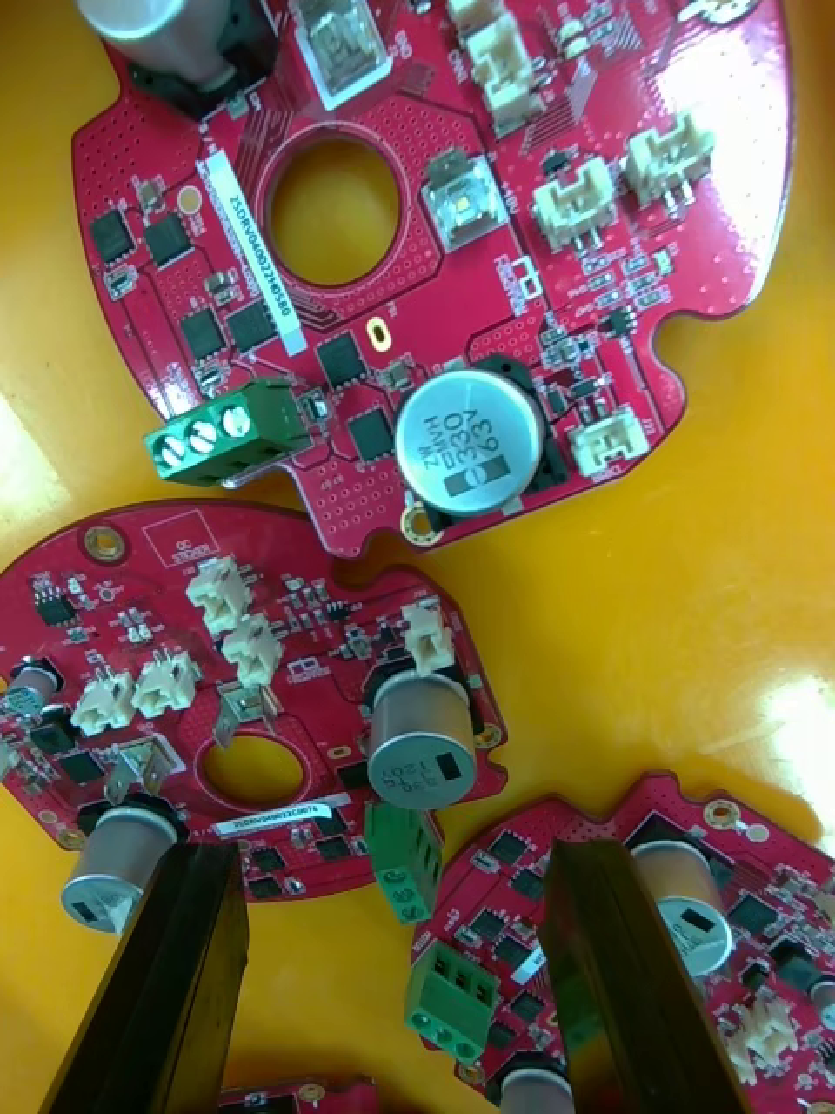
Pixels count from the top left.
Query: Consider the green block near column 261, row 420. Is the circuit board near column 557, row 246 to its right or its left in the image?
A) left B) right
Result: B
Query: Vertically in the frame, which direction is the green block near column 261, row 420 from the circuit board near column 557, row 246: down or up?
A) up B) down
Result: B
